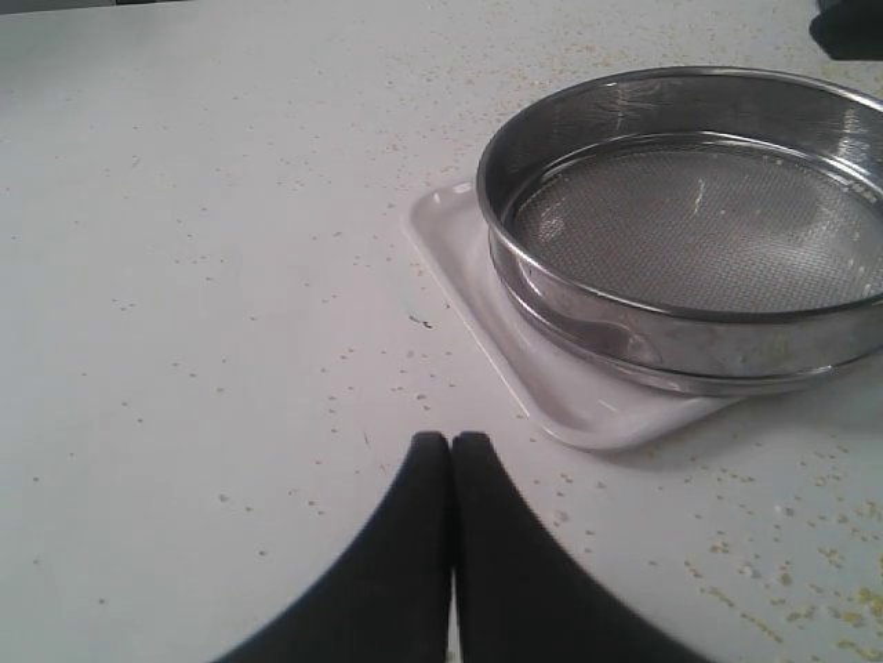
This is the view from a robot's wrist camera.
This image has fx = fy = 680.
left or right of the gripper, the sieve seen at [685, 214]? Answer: Right.
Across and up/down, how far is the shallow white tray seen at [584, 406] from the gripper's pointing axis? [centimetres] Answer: Right by 5.8 cm; down by 6.8 cm.
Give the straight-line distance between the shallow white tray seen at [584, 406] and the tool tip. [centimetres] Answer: Roughly 17.4 cm.
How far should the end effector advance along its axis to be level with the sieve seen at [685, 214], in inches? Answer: Roughly 10.1 in.
